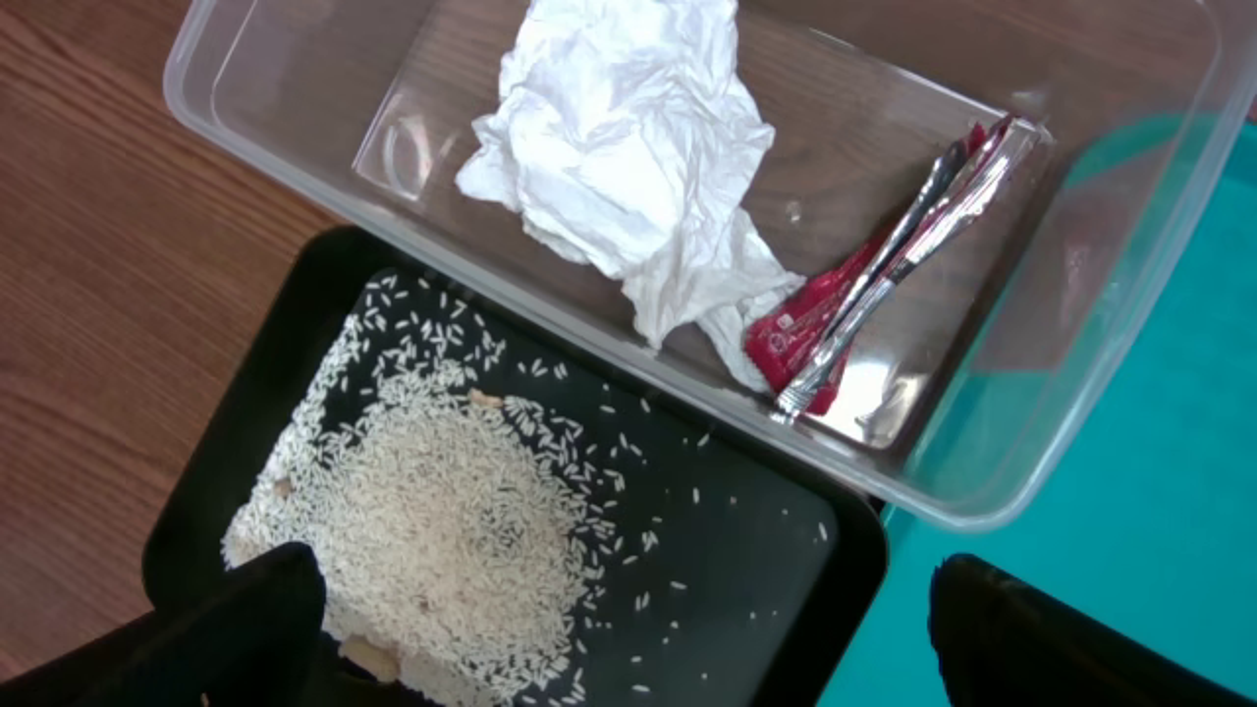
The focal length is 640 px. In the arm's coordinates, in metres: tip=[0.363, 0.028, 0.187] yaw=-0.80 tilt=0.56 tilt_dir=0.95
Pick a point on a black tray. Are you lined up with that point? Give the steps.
Black tray: at (766, 590)
Spot straight below the gripper: (677, 473)
Error right in the picture ≈ 0.038 m
Error up in the picture ≈ -0.050 m
Picture right, in the arm's axes = (cos(yaw), sin(yaw)) = (cos(-0.80), sin(-0.80)) = (0.697, -0.717)
Picture up, in the arm's axes = (-sin(yaw), cos(yaw)) = (0.717, 0.697)
Move = error right × picture right + error up × picture up = 0.038 × (0.697, -0.717) + (-0.050) × (0.717, 0.697) = (-0.009, -0.062) m
Goal = tip + move = (0.363, 0.028) + (-0.009, -0.062) = (0.354, -0.034) m
Length of the move = √((-0.009)² + (-0.062)²) = 0.063 m
Lined up (within 0.02 m)? 0.063 ≥ 0.02, so no
